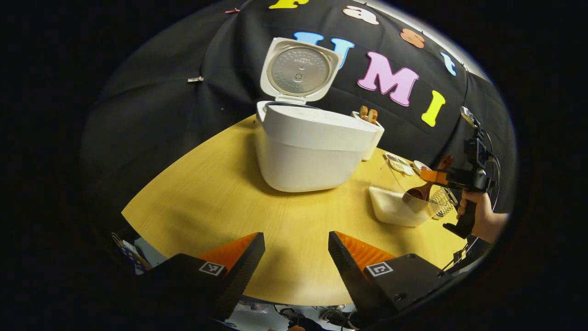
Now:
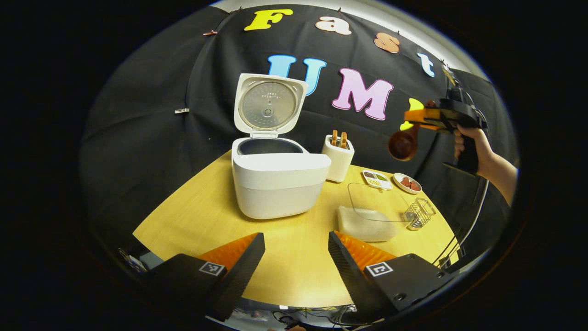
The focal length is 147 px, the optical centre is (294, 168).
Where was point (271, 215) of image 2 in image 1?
[300, 187]
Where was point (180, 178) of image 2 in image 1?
[186, 150]
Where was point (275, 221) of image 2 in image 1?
[303, 196]
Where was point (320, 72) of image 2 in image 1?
[348, 52]
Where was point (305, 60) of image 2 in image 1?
[332, 40]
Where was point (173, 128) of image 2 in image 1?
[184, 97]
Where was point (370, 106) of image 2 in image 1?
[395, 91]
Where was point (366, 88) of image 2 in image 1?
[393, 73]
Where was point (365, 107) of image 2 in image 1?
[390, 91]
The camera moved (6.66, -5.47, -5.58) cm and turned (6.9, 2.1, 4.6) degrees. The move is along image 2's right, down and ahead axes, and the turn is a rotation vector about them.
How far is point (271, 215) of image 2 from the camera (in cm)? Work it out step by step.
Same point in image 1: (300, 187)
Lens distortion: too large to triangulate
Depth by eye ≈ 34.7 cm
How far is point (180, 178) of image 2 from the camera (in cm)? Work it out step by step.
Same point in image 1: (186, 150)
Lens distortion: too large to triangulate
Depth by eye ≈ 76.4 cm
